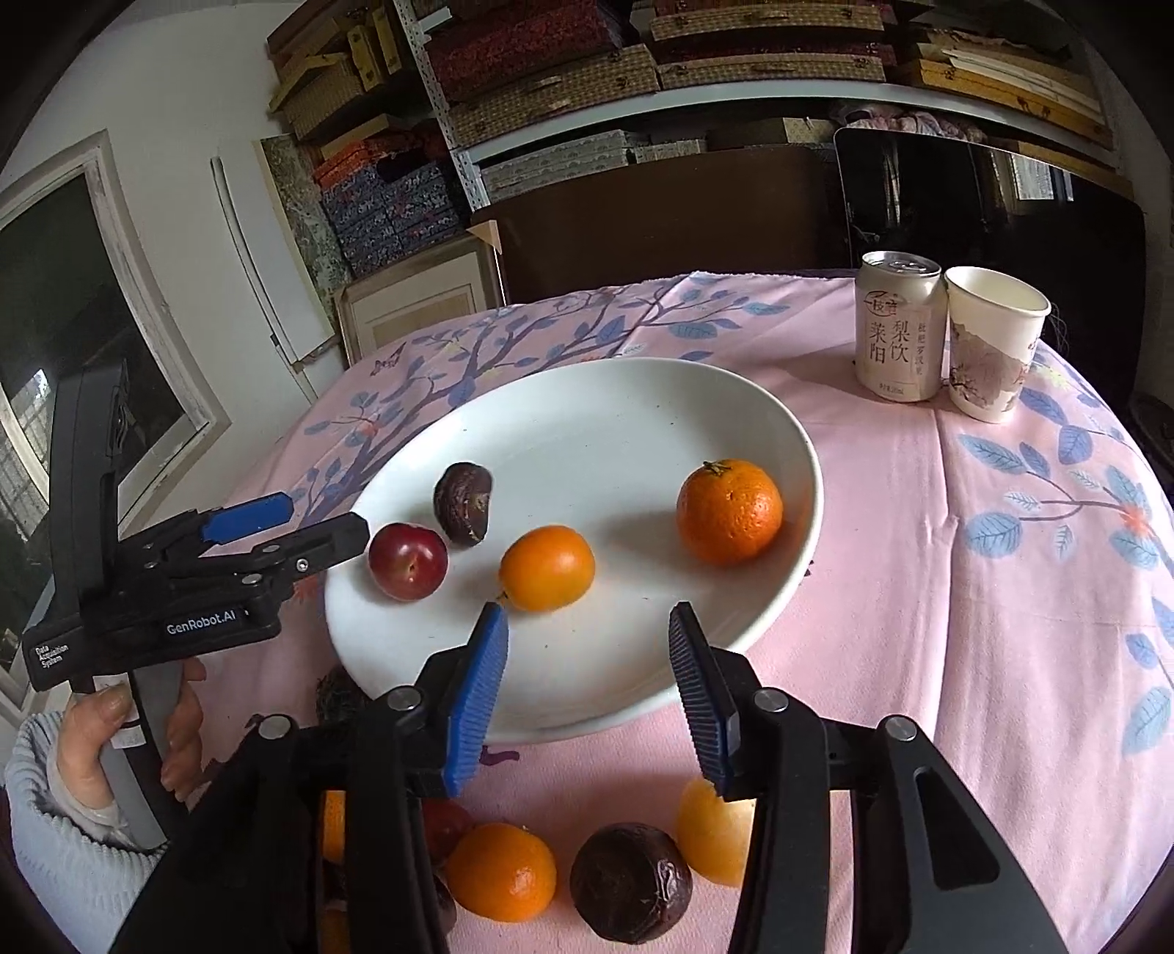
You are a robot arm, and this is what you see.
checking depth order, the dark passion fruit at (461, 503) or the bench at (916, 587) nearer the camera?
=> It looks like the bench is nearer.
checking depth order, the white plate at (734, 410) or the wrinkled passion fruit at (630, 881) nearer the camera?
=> It looks like the wrinkled passion fruit is nearer.
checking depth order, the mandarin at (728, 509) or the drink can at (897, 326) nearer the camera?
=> It looks like the mandarin is nearer.
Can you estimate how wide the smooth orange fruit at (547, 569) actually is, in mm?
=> It's about 41 millimeters across.
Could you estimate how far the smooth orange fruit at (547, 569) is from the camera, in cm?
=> Approximately 18 centimeters.
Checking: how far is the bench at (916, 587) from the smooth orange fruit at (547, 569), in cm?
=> I get 16 centimeters.
